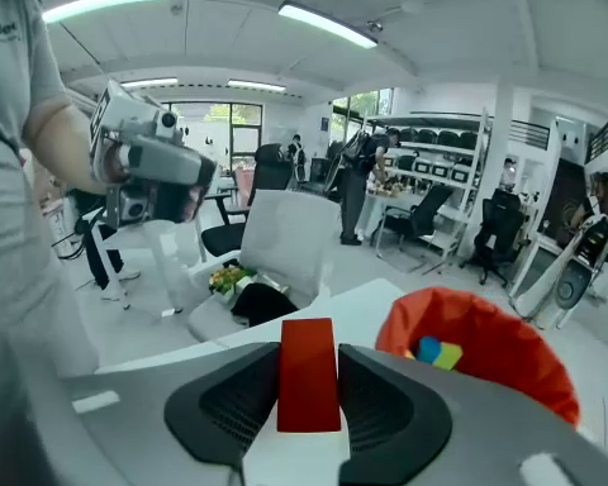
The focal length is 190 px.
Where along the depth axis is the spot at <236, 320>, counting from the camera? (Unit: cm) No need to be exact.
73 cm
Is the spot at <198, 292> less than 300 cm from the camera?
yes
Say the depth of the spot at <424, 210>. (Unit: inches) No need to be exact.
68 in
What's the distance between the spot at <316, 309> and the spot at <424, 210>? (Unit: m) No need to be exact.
1.84 m
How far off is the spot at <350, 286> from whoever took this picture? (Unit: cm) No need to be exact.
171 cm
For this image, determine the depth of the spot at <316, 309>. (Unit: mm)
402 mm
